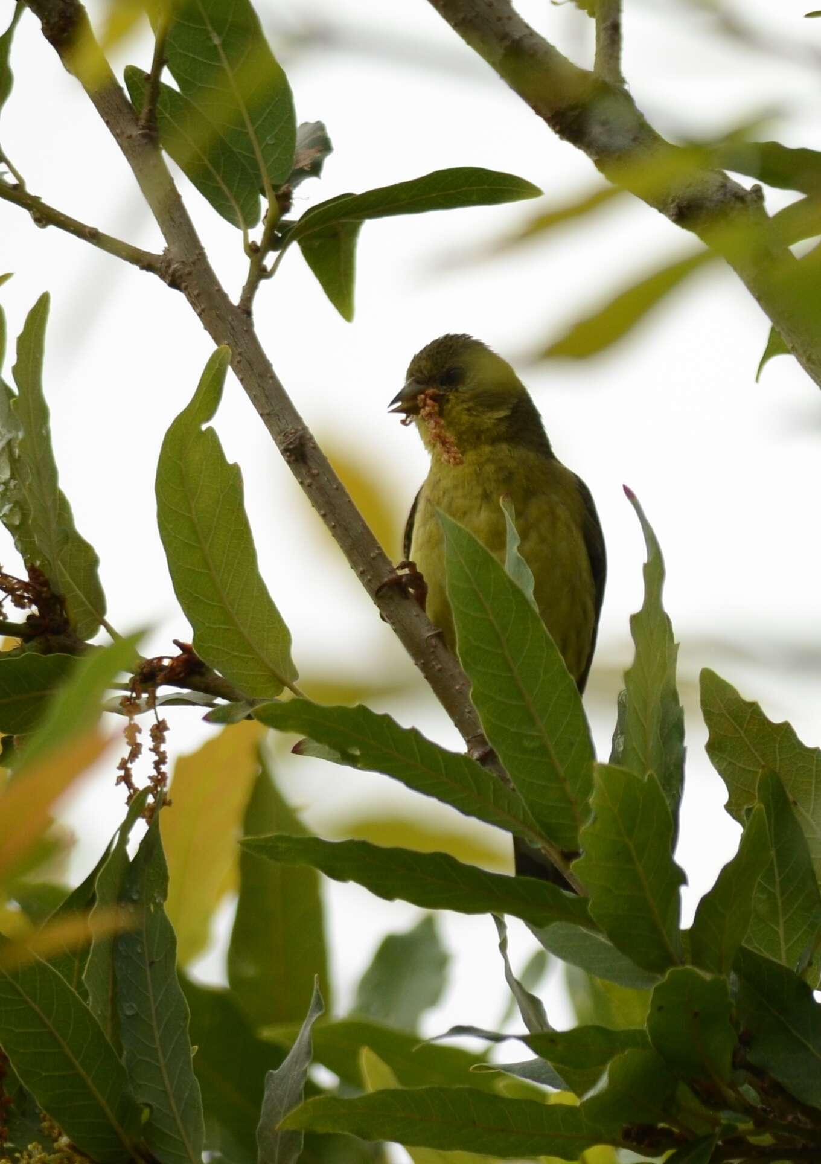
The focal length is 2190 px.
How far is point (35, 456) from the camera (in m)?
0.43
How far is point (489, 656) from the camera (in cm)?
38.1
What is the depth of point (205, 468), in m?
0.41
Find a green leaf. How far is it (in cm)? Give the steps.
Pixel: (424, 878)
Edge pixels: (245, 840), (585, 913)
Span in pixels = sqrt((585 - 245)^2 + (913 - 840)^2) = 348 px
Real span ≈ 6.1 cm
Distance = focal length * real span / span in pixels = 2190 * 6.1 / 348 = 38.4 cm
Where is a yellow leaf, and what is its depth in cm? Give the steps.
Pixel: (207, 829)
Edge pixels: (180, 962), (233, 724)
Span in pixels = sqrt((233 - 180)^2 + (962 - 724)^2) = 244 px
Real span ≈ 4.9 cm
Distance = focal length * real span / span in pixels = 2190 * 4.9 / 244 = 44.0 cm
